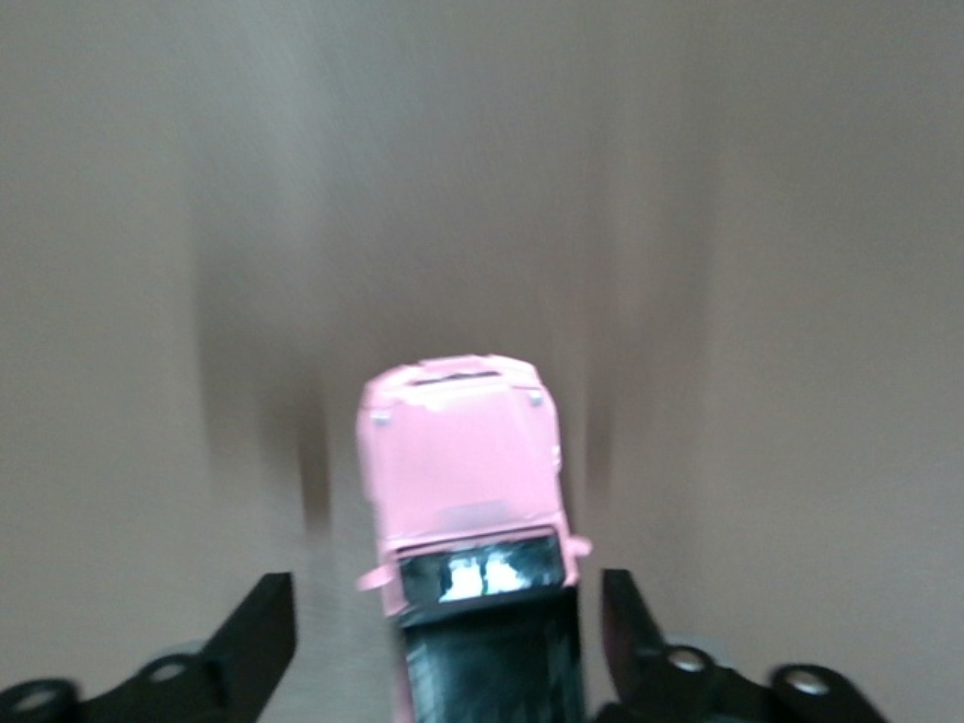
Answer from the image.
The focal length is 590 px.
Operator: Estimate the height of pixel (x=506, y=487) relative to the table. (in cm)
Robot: 3.9
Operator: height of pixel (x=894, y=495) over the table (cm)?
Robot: 0.0
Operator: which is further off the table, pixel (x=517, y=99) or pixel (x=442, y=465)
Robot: pixel (x=442, y=465)
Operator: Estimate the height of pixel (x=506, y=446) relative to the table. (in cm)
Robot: 3.7
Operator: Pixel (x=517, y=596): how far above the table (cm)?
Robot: 4.7
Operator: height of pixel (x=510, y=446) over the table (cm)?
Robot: 3.7
